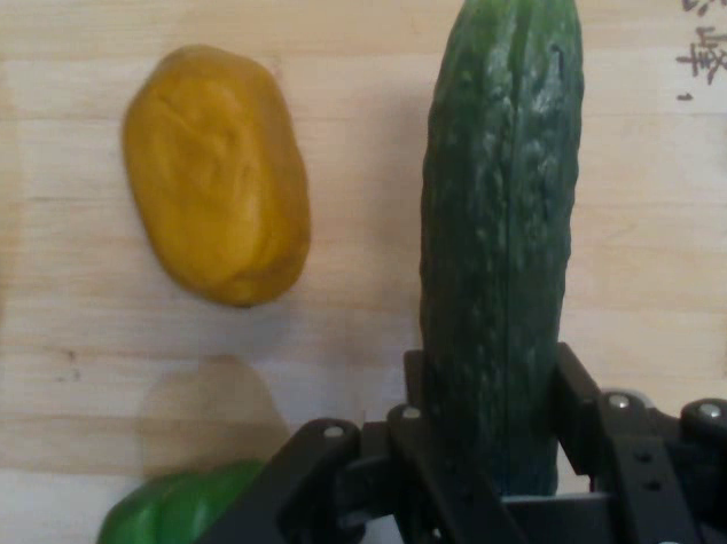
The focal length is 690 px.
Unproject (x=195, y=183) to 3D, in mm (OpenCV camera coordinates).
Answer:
(-53, -28, 218)

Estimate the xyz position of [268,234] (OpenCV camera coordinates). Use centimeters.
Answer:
(-3.0, -1.2, 22.1)

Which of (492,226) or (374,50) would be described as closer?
(492,226)

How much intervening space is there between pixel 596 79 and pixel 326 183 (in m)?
0.104

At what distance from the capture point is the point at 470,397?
0.155 meters

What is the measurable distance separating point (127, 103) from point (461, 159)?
0.173 m

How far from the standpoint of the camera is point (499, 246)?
145mm

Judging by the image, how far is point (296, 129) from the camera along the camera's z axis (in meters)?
0.262

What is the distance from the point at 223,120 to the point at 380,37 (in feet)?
0.246

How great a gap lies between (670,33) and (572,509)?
196 millimetres

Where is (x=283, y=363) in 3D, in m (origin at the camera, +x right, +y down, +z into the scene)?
(-0.031, 0.036, 0.272)

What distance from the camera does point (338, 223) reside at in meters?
0.264

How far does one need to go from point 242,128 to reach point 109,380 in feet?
0.412

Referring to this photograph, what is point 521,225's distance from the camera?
14.4cm

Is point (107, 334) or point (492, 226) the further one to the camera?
point (107, 334)

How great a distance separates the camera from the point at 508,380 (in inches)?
6.02

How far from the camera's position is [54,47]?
0.271 meters

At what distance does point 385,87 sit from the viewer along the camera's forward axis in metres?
0.258

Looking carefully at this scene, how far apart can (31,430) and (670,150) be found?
0.881 feet

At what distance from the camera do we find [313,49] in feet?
0.853
